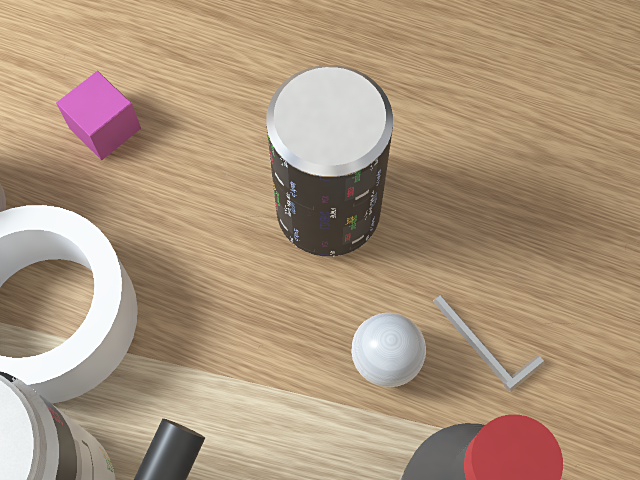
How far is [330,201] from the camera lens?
1.632 feet

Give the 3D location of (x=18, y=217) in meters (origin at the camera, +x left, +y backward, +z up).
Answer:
(0.174, -0.536, 0.013)

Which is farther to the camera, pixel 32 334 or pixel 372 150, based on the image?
pixel 32 334

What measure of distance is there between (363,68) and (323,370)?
21.2cm

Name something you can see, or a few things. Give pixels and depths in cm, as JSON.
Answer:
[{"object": "can", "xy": [329, 157], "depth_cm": 46.9}, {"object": "ball", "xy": [388, 349], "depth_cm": 51.3}]

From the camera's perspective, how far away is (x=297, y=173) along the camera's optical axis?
47.6 cm

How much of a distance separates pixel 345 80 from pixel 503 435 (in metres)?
0.237

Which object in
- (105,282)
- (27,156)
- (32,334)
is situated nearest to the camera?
(105,282)

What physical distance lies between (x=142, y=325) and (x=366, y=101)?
0.199 m

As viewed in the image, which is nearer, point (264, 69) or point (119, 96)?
point (119, 96)

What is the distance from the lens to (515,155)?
23.84 inches

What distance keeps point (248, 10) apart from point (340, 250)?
19.6cm

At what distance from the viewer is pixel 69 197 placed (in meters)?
0.595

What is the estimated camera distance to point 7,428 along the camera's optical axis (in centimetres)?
39.1

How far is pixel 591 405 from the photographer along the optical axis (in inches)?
21.40

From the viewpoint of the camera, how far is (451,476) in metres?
0.346

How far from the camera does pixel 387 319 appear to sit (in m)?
0.524

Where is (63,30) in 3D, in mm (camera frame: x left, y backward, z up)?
(178, -643, 145)
